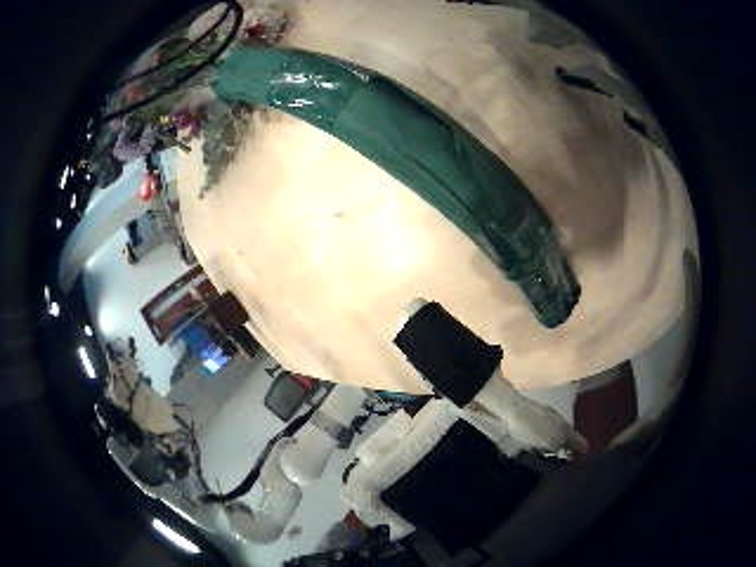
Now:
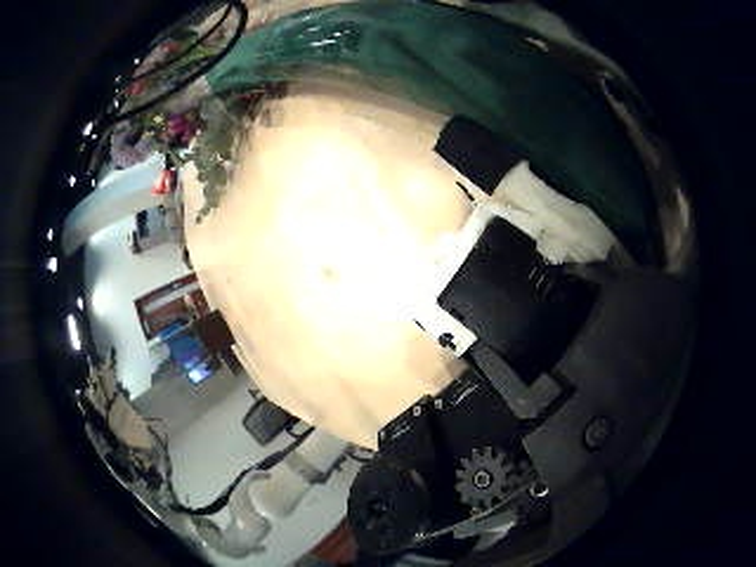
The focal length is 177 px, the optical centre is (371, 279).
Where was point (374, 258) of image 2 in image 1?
[374, 199]
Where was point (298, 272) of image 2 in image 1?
[310, 225]
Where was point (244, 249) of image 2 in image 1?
[253, 219]
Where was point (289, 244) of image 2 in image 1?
[299, 202]
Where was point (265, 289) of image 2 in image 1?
[278, 251]
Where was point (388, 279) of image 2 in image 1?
[387, 214]
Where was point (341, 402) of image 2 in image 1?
[357, 345]
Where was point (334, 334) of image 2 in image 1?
[346, 274]
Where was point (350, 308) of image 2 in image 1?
[359, 245]
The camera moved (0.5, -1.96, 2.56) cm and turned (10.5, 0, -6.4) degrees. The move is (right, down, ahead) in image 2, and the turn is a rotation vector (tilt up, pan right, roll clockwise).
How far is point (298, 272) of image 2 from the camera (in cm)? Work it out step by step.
Match in image 1: (310, 225)
Lens distortion: small
Corrected for the turn = (310, 225) rotated by (-10.5, 0, 6.4) degrees = (317, 253)
Shift in x = 317 - 298 = 19 px
Pixels from centre = 317 - 371 = -54 px
Depth = (focal length · move right - pixels from centre · move ahead) / shift = (177 · 0.5 - (-54) · 2.56) / 19 = (88.5 - (-138.24)) / 19 = 226.74 / 19 = 11.9 cm
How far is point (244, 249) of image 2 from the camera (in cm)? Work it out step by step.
Match in image 1: (253, 219)
Lens distortion: too large to triangulate
Depth ≈ 16.5 cm
